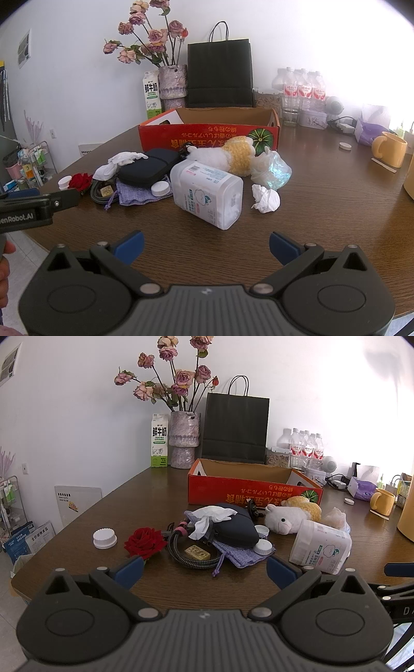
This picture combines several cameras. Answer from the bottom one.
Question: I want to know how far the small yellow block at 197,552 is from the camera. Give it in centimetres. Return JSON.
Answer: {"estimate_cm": 26.5}

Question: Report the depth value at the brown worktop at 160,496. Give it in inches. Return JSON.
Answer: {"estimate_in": 19.1}

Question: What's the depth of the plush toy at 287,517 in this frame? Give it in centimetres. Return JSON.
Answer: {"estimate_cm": 31.8}

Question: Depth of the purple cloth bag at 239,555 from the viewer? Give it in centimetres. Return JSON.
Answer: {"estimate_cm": 25.3}

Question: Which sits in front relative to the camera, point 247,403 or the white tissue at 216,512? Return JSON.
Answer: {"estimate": "white tissue at 216,512"}

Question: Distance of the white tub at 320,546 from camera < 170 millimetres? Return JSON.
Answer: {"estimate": false}

